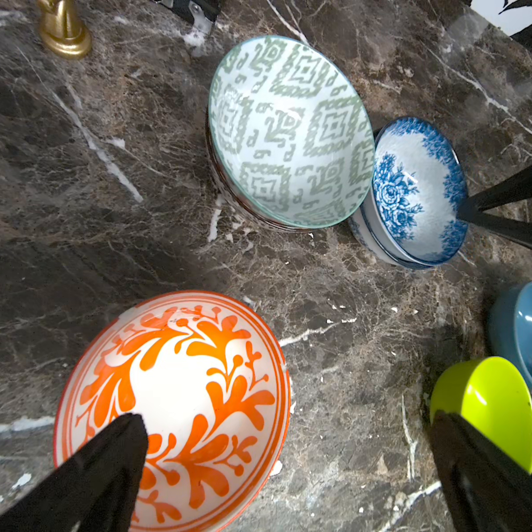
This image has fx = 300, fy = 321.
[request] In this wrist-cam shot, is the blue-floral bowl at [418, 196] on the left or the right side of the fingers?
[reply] right
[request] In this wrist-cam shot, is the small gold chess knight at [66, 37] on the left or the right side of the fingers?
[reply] left
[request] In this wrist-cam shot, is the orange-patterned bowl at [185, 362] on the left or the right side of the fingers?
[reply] left
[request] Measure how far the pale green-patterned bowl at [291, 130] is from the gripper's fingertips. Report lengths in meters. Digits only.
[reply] 0.201
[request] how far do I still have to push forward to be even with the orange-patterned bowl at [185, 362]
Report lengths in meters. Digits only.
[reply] 0.083
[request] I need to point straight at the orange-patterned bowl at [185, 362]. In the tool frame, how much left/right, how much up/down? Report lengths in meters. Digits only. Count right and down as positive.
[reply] -0.067, 0.057
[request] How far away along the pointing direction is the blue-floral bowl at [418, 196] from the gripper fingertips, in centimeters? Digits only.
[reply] 21.7
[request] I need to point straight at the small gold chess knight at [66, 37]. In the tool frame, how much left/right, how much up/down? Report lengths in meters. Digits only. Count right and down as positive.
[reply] -0.143, -0.120
